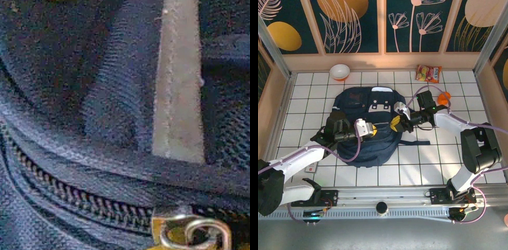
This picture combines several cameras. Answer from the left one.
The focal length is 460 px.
Range to the metal slider at (190, 233)? Round it. Write numbers in words.
Answer: Eight centimetres.
How far back from the lens is point (193, 161)? Round it. Write numbers in words.
Answer: Nine centimetres.
Find the depth of point (64, 125). Round it. Write numbers in words.
Answer: Nine centimetres.
How far apart, point to point, are point (229, 99) and point (64, 125)? Round it. Write numbers in words.
Answer: Four centimetres.
Estimate how far from the lens point (15, 124) is. Round it. Write numbers in words.
Answer: Nine centimetres.
Let me know the depth of point (28, 82). Round it. Write numbers in words.
Answer: Nine centimetres.
